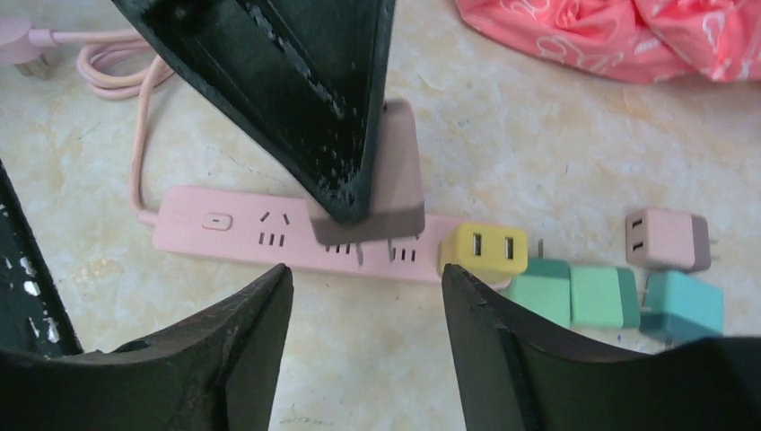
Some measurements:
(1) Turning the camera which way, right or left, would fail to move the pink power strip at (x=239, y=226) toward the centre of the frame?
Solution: right
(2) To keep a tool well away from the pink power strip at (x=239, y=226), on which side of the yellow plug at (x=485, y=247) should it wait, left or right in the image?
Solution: right
